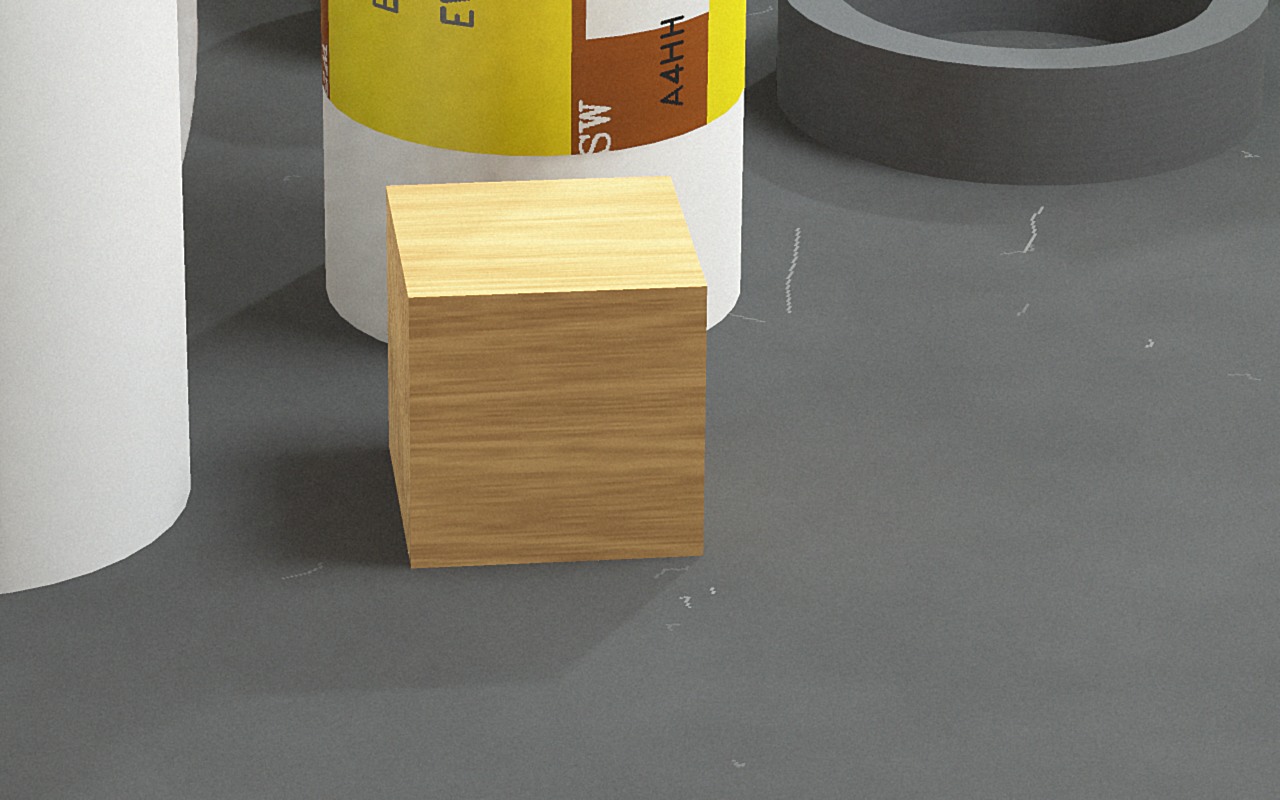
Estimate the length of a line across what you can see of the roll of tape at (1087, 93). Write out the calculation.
True size ≈ 9.6 cm
Edges: (777, 93), (1262, 93)
Size in the image = 1262 - 777 = 485 px
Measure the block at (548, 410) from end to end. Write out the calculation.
True size ≈ 6.7 cm
Edges: (541, 180), (554, 561)
Size in the image = √((554 - 541)² + (561 - 180)²) = 381 px
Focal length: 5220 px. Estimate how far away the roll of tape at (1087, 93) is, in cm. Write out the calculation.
Depth = focal length · true size / size in the image = 5220 · 9.6 / 485 = 103.3 cm
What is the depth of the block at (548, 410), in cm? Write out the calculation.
Depth = focal length · true size / size in the image = 5220 · 6.7 / 381 = 91.8 cm
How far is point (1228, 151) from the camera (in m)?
1.021
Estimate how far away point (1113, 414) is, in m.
0.906
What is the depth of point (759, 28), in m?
1.083
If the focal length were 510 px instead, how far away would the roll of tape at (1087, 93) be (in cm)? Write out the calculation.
Depth = focal length · true size / size in the image = 510 · 9.6 / 485 = 10.1 cm
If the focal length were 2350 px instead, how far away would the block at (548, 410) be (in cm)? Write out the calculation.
Depth = focal length · true size / size in the image = 2350 · 6.7 / 381 = 41.3 cm
